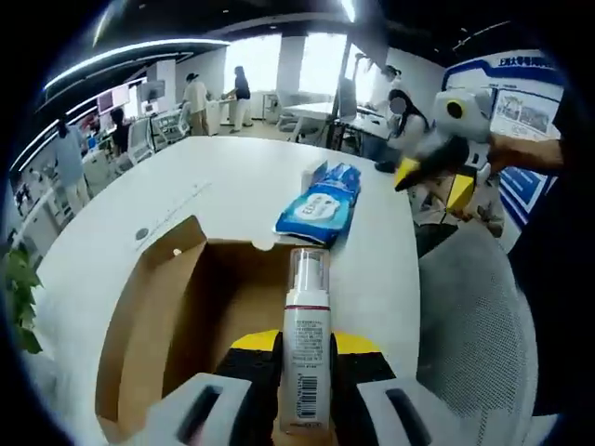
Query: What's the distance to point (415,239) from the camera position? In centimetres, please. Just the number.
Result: 40.5
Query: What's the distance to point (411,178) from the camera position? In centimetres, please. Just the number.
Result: 18.9
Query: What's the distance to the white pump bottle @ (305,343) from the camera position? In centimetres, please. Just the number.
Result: 9.5
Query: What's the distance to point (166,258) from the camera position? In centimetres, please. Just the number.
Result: 25.3
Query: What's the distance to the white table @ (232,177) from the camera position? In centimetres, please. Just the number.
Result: 52.4
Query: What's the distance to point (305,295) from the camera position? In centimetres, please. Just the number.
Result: 11.3
